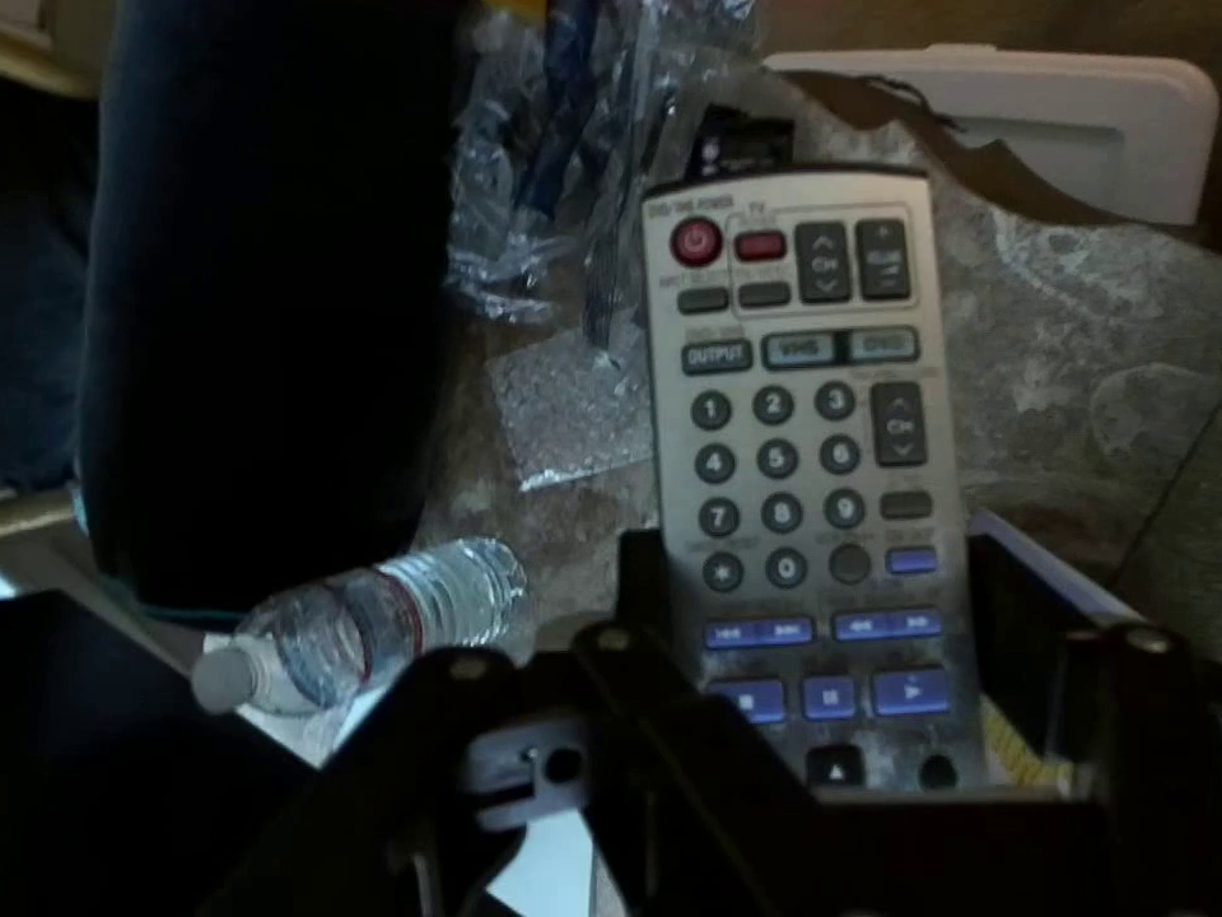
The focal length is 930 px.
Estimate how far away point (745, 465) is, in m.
0.153
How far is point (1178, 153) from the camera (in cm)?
71.7
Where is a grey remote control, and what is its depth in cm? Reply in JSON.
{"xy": [806, 434], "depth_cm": 15.2}
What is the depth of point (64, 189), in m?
1.038
